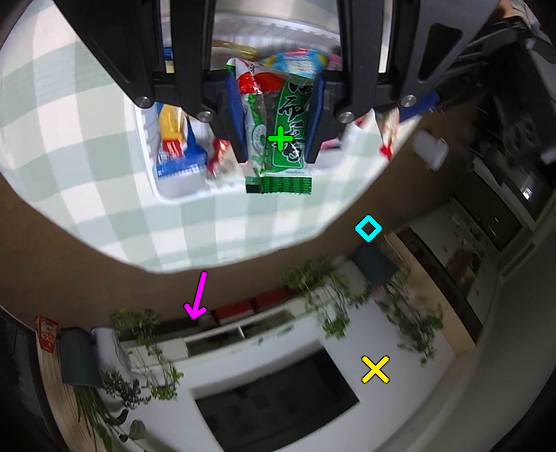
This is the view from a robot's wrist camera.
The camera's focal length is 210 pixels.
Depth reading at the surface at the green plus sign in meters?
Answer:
0.10
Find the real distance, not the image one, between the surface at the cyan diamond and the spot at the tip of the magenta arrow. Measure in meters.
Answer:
1.98
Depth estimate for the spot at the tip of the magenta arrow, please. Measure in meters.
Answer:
1.69
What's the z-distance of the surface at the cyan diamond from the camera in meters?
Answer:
2.13
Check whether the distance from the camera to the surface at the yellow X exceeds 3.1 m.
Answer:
nope
